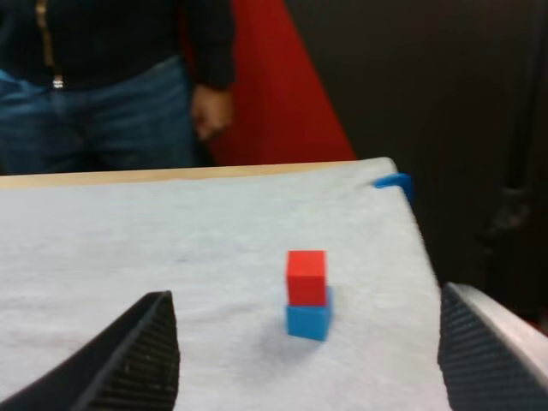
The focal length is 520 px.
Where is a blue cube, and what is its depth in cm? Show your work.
Location: (308, 318)
Edges: (286, 313), (331, 313)
Size in pixels = 331 − 286 = 45 px
Actual size ≈ 4.7 cm
Depth = focal length × actual size / size in pixels = 520 × 4.7 / 45 = 54.3 cm
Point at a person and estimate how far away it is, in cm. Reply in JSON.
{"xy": [95, 86], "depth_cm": 90.7}
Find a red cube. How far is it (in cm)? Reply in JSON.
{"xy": [305, 275], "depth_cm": 49.3}
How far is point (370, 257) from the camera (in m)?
0.632
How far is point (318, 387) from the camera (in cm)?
48.0
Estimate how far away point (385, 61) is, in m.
1.214
